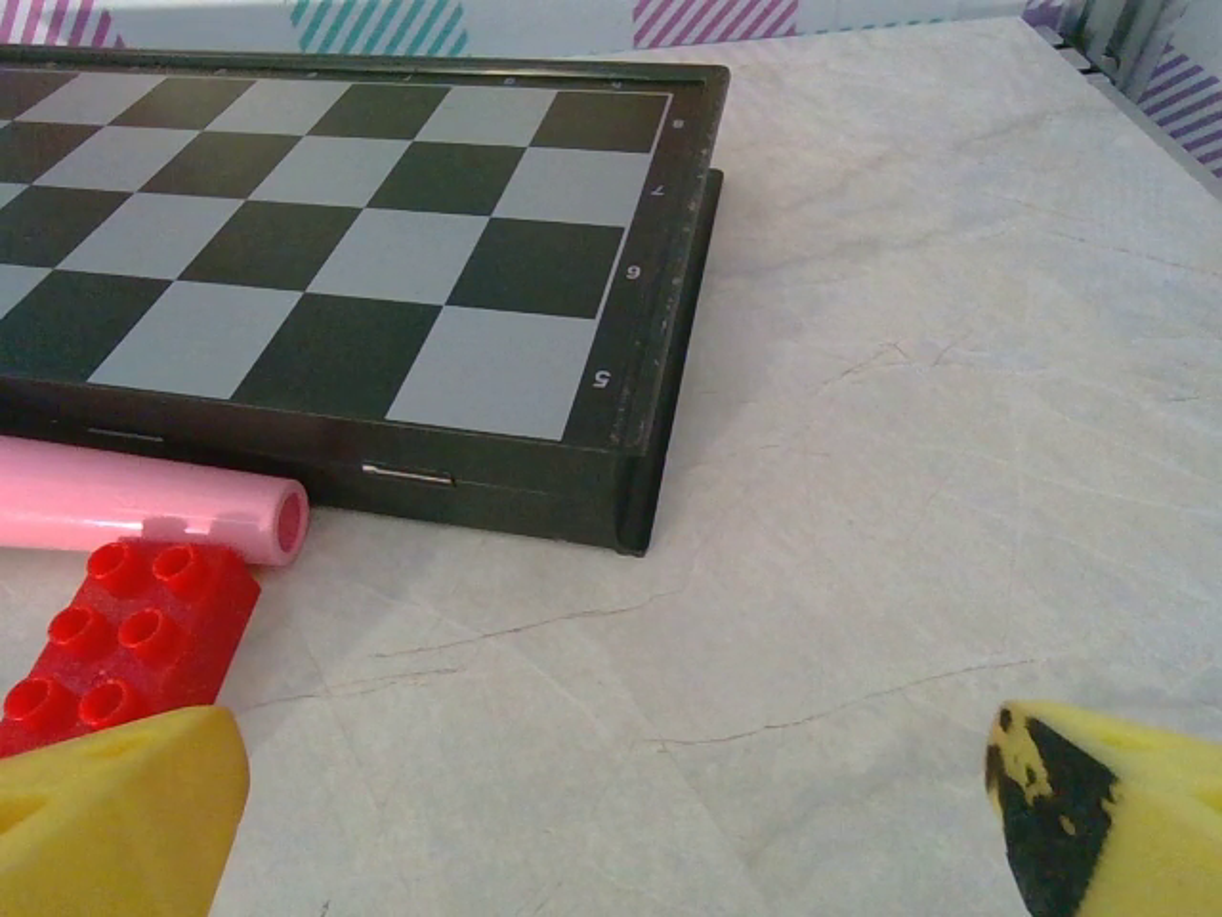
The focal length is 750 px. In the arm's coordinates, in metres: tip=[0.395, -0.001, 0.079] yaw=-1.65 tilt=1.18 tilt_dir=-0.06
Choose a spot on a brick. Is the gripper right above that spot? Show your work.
Brick: pixel (126, 640)
Spot straight below the gripper: (628, 876)
Error right in the image ≈ -0.102 m
Error up in the image ≈ 0.039 m
Image right, in the arm's axes = (cos(yaw), sin(yaw)) = (cos(-1.65), sin(-1.65)) = (-0.079, -0.997)
Image up, in the arm's axes = (-sin(yaw), cos(yaw)) = (0.997, -0.079)
Move = error right · image right + error up · image up = -0.102 · (-0.079, -0.997) + 0.039 · (0.997, -0.079) = (0.047, 0.099) m
Target = tip + move = (0.395, -0.001) + (0.047, 0.099) = (0.442, 0.098) m
Distance to move = √(0.047² + 0.099²) = 0.110 m
Lined up (within 0.02 m)? 0.110 ≥ 0.02, so no
